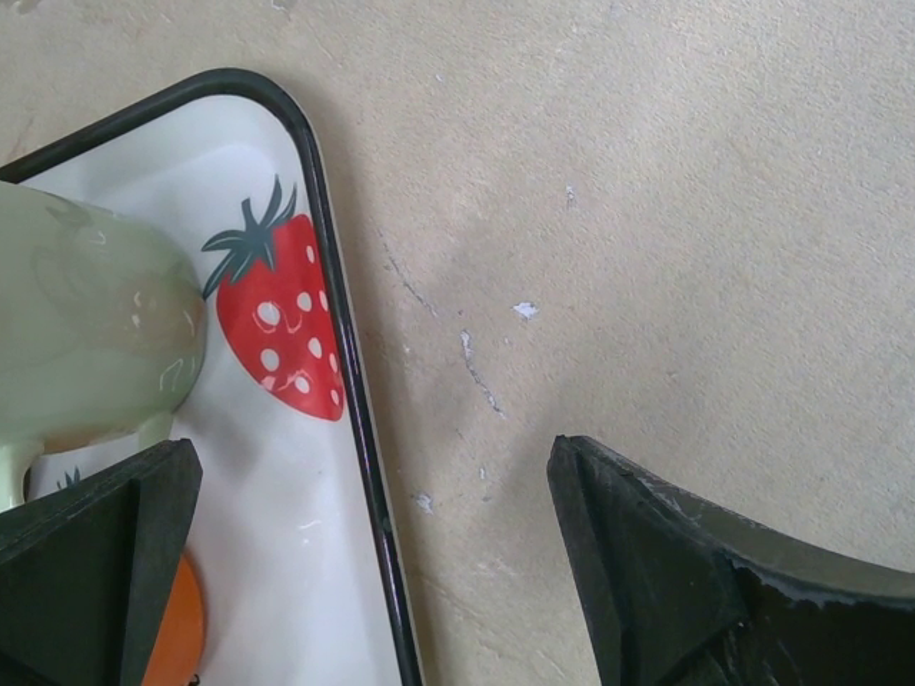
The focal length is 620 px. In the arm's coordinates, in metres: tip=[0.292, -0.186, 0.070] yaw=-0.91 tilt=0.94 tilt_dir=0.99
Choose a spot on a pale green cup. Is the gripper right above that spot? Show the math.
Pale green cup: pixel (9, 322)
Going straight down, the gripper lands at: (452, 432)
Error right in the picture ≈ -0.085 m
Error up in the picture ≈ 0.031 m
Picture right, in the arm's axes = (cos(yaw), sin(yaw)) = (cos(-0.91), sin(-0.91)) = (0.614, -0.790)
Picture up, in the arm's axes = (-sin(yaw), cos(yaw)) = (0.790, 0.614)
Move = error right × picture right + error up × picture up = -0.085 × (0.614, -0.790) + 0.031 × (0.790, 0.614) = (-0.028, 0.086) m
Goal = tip + move = (0.292, -0.186) + (-0.028, 0.086) = (0.264, -0.100) m
Length of the move = √((-0.028)² + 0.086²) = 0.090 m
Lined up (within 0.02 m)? 0.090 ≥ 0.02, so no
